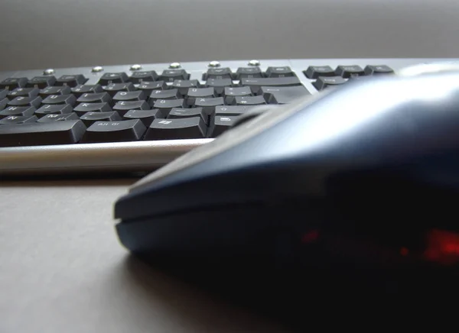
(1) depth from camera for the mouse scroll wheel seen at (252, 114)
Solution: 18.3 cm.
